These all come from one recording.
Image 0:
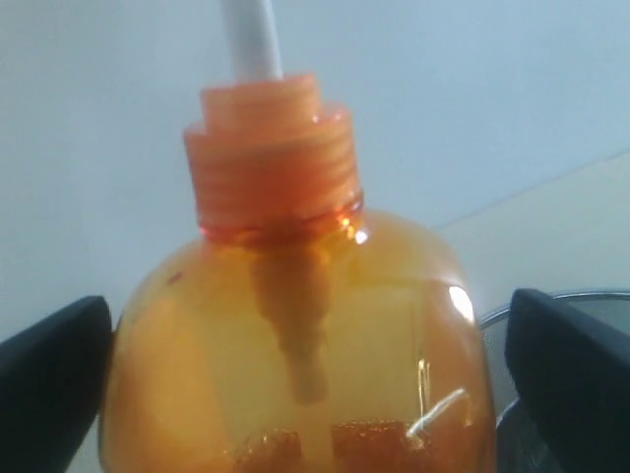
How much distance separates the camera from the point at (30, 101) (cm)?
33.9 cm.

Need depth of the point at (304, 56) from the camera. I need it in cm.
42.3 cm.

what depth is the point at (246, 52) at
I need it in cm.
39.9 cm.

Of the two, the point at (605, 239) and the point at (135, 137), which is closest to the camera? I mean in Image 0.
The point at (135, 137).

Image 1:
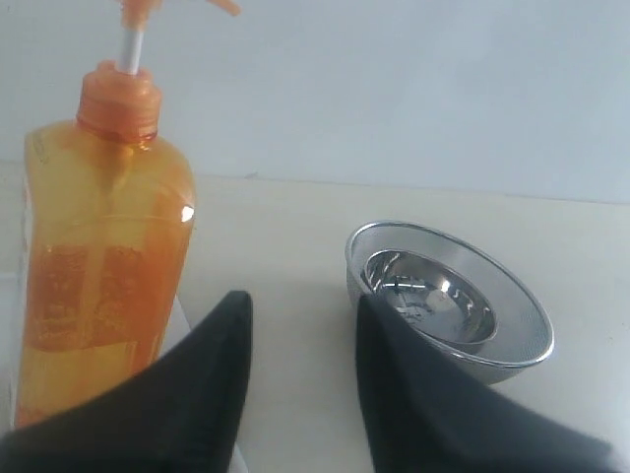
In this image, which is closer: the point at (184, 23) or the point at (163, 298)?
The point at (163, 298).

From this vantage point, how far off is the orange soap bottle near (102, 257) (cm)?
23.5 cm.

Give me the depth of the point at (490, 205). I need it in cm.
94.8 cm.

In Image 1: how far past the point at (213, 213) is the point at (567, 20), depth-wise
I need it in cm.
15.2 cm.

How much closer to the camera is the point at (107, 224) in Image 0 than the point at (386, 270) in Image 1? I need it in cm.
13.3 cm.

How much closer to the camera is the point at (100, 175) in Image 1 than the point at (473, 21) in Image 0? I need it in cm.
25.8 cm.

